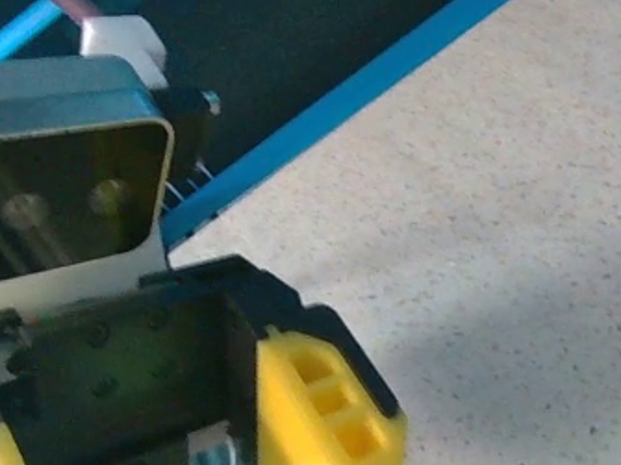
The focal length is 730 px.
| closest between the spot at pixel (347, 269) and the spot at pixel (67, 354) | the spot at pixel (67, 354) |
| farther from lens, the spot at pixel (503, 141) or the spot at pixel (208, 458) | the spot at pixel (503, 141) |
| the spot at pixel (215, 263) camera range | 213 millimeters |
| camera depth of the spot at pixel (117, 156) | 154 millimeters |
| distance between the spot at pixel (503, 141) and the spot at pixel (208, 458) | 382 millimeters |
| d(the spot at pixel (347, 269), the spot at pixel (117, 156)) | 388 millimeters |
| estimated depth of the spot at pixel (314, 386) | 176 millimeters |
